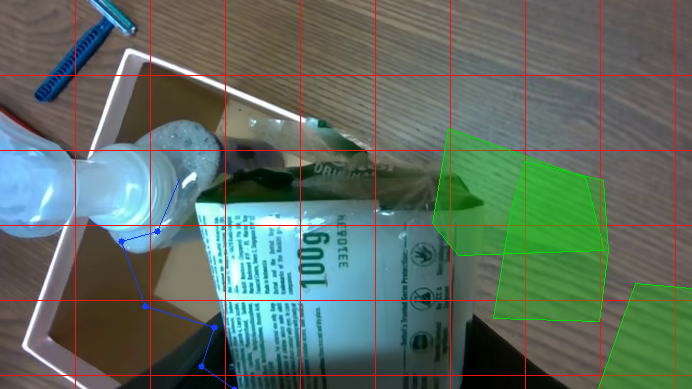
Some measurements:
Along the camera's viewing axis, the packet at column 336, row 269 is 6.6 cm out.
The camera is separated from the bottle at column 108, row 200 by 14.6 cm.
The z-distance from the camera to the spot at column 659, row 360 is 22.7 cm.
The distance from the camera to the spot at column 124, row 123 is 20.2 cm.
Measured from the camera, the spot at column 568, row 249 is 23.7 cm away.
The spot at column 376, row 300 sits 6.7 cm from the camera.
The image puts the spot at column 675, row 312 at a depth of 22.5 cm.
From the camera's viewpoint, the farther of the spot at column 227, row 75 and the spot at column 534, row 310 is the spot at column 227, row 75.
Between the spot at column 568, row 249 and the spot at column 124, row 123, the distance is 29.2 cm.
